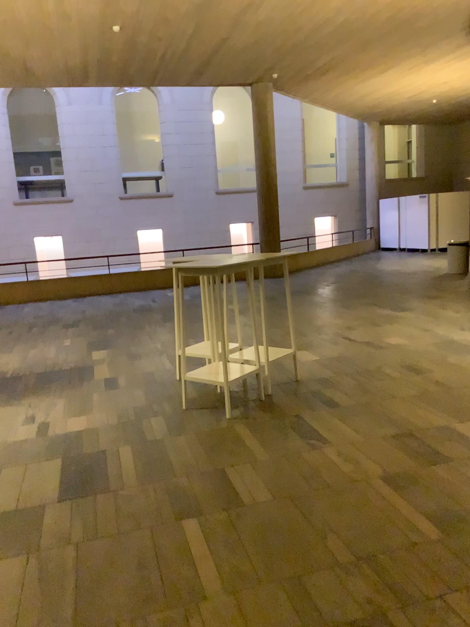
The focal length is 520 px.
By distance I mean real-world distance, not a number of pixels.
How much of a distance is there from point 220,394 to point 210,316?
2.19 ft

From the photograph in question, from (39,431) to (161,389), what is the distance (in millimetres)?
1133

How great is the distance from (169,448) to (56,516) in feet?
3.02

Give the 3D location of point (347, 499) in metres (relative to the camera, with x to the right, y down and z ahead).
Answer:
(0.59, 1.01, 2.71)

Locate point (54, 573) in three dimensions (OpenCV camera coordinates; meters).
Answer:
(-0.79, 1.17, 2.28)

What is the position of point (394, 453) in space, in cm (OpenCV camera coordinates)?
(98, 90, 319)

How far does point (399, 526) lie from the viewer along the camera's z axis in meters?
2.44

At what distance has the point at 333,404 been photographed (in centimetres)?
408

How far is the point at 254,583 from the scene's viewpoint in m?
2.13

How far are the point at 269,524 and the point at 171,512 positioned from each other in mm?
528

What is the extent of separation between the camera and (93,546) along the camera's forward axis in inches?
96.8

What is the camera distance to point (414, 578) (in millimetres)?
2098

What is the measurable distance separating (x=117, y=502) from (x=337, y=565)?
126cm

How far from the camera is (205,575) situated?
219cm

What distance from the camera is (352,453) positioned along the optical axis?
323 cm

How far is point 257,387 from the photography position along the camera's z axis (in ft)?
14.7

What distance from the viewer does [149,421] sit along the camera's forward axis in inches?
158
